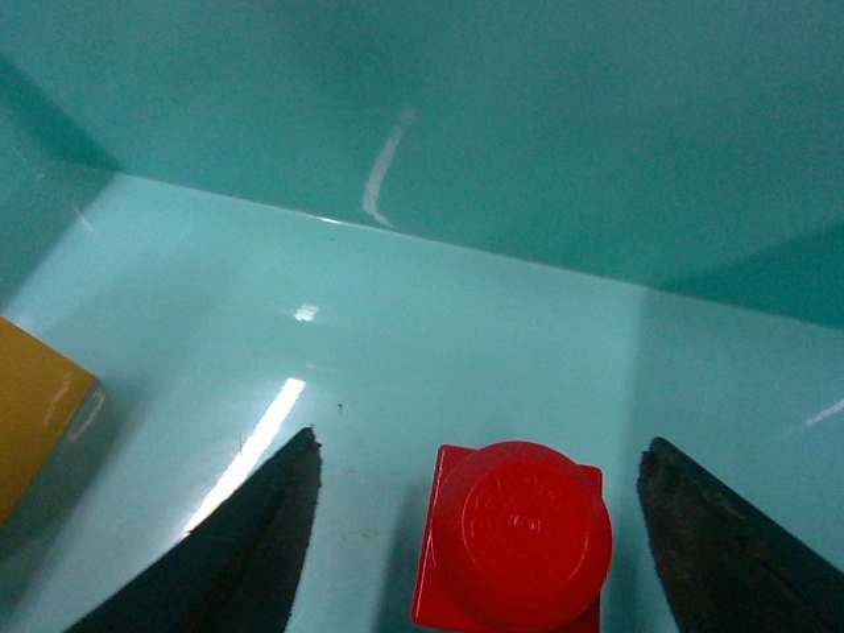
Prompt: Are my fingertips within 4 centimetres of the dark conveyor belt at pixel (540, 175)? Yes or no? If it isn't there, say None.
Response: None

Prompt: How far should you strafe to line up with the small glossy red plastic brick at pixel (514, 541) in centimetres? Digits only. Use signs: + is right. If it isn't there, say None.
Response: +0.4

